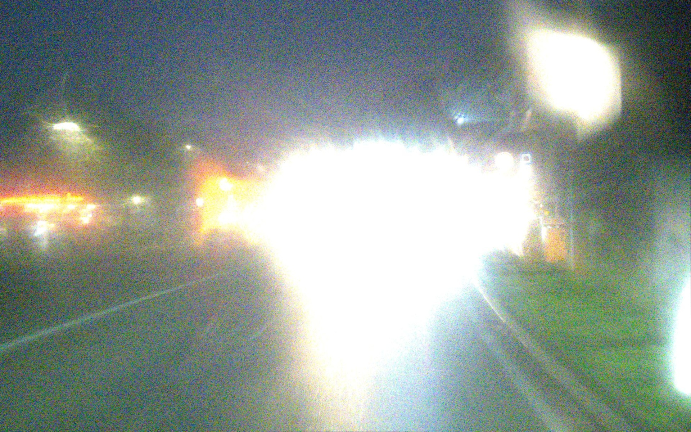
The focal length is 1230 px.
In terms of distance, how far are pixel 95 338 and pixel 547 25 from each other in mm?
11220

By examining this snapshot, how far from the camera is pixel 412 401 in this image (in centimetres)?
917

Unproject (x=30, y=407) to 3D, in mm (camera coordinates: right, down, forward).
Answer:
(-2169, 1347, 8552)

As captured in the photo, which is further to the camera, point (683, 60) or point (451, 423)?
point (683, 60)

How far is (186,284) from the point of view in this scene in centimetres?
1948

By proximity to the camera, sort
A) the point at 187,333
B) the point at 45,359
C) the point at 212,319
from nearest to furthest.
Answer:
the point at 45,359 < the point at 187,333 < the point at 212,319

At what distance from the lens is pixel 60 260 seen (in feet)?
91.6

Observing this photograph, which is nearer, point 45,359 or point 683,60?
point 45,359

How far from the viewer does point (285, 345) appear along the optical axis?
12336 millimetres

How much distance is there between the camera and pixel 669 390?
28.4 ft

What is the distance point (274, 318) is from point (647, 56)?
9.10 metres

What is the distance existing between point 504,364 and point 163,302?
6685 mm

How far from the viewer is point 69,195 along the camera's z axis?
27.8m

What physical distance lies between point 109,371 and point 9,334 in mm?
2876

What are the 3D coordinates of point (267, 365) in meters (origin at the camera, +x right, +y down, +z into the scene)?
(-0.67, 1.35, 10.93)

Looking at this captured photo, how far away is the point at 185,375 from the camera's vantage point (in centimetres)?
1012

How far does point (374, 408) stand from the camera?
8.85m

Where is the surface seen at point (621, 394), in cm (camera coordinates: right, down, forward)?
(196, 128, 872)

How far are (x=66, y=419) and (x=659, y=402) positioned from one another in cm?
400

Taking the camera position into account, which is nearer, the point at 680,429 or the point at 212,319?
the point at 680,429

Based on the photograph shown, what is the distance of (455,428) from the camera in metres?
8.34

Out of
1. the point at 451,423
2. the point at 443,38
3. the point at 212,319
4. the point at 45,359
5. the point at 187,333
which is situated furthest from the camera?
the point at 443,38

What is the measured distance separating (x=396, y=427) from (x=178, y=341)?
4955 millimetres
